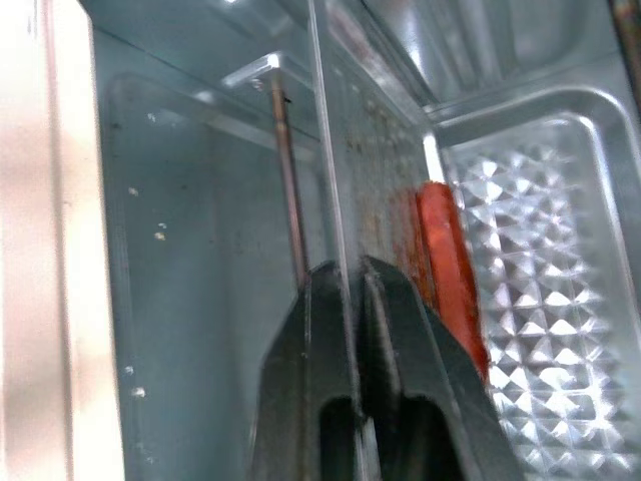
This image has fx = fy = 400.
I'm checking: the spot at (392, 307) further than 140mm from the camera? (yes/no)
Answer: no
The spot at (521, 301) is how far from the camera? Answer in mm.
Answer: 213mm, roughly.
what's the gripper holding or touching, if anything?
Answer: it seems to be gripping a thin, clear panel by its edge.
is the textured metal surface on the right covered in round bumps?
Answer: no, they're pointed, pyramid-like shapes
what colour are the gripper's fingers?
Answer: the gripper's fingers are black.
